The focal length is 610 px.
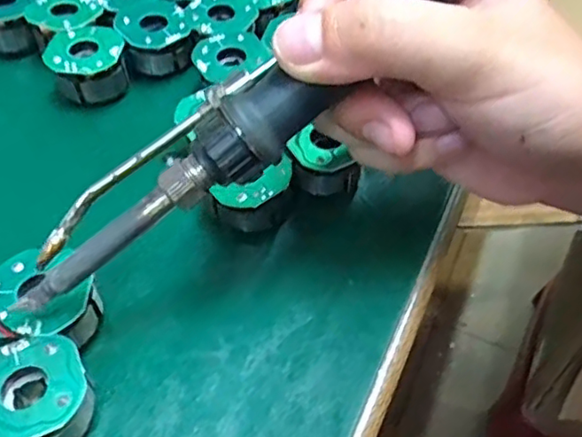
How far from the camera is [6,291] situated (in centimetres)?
19.0

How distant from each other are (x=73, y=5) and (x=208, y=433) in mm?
199

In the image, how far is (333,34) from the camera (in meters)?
0.143

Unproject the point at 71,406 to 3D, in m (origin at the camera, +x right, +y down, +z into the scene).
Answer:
(-0.058, 0.050, 0.167)

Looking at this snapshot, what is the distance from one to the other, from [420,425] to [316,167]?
0.834 m

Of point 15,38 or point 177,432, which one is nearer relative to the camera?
point 177,432

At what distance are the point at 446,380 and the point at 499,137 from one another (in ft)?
2.999

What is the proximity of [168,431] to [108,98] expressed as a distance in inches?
5.87

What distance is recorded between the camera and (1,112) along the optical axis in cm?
26.9

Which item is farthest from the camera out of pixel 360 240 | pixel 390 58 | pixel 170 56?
pixel 170 56

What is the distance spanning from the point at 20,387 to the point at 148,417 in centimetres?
3.7

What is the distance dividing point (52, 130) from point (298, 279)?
0.428ft

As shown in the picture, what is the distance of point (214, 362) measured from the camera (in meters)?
0.196

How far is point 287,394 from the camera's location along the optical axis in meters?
0.188

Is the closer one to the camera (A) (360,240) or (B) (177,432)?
(B) (177,432)

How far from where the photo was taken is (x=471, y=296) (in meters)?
1.078

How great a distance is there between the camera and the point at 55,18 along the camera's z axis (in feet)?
0.893

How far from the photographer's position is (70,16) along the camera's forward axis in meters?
0.275

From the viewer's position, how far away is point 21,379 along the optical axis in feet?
0.586

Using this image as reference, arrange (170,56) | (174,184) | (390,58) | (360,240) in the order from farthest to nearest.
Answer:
(170,56) > (360,240) > (174,184) > (390,58)

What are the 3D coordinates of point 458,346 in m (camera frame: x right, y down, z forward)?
(0.291, 0.221, 1.035)

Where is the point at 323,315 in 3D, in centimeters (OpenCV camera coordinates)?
(1.1, 3.3, 20.5)

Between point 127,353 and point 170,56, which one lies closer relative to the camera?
point 127,353
